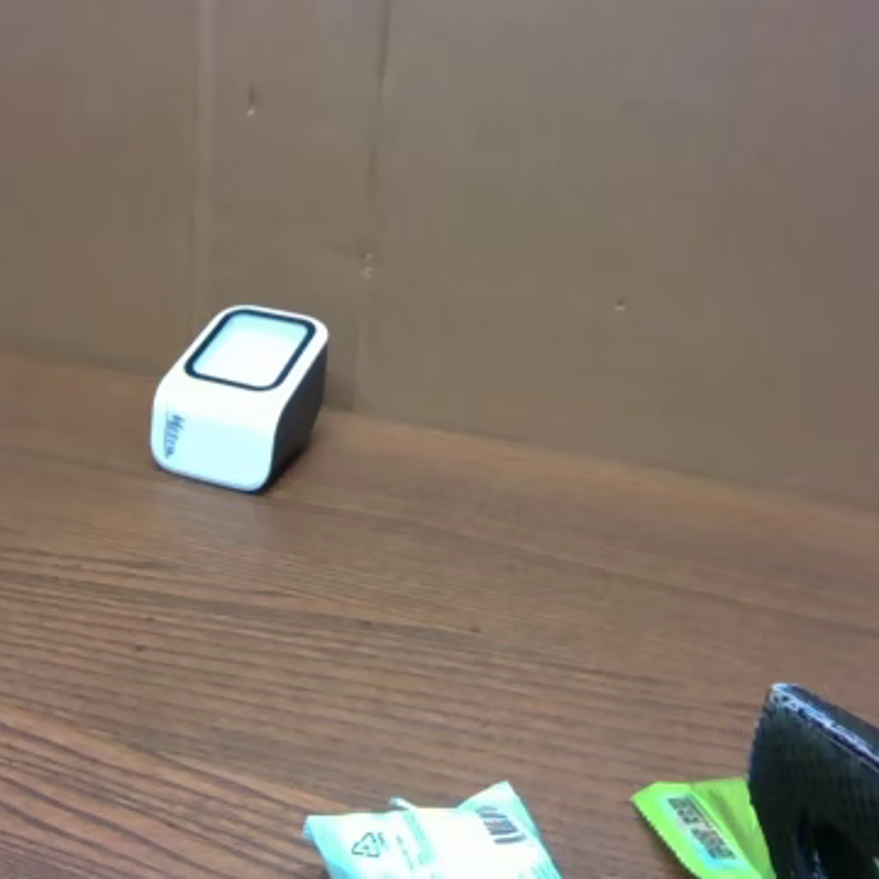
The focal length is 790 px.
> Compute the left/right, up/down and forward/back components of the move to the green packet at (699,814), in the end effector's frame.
right 5.1 inches; down 7.4 inches; forward 5.7 inches
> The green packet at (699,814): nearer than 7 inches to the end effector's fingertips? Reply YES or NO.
NO
